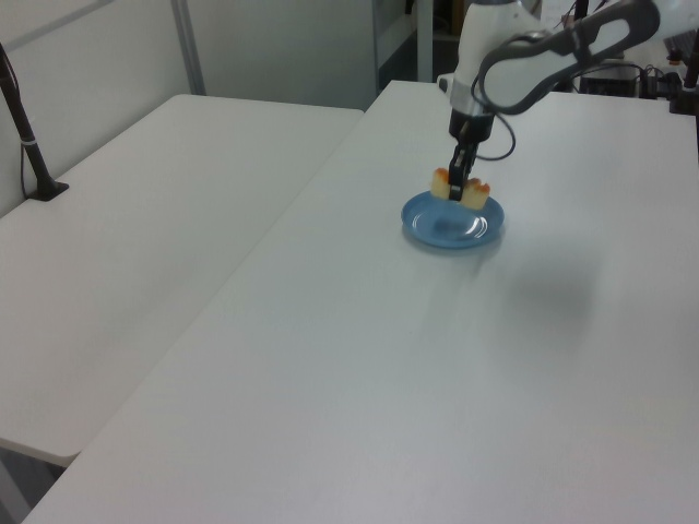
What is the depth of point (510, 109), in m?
0.99
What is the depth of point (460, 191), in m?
1.23
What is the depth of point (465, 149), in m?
1.16
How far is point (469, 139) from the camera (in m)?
1.15
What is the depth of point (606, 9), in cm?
88.0
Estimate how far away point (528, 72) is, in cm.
94.4
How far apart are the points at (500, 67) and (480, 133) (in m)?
0.20
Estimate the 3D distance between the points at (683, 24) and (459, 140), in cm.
39.3
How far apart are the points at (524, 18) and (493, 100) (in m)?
0.15
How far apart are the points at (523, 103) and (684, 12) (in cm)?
22.9
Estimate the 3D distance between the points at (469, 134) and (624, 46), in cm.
31.6
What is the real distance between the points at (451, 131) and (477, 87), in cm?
9.9
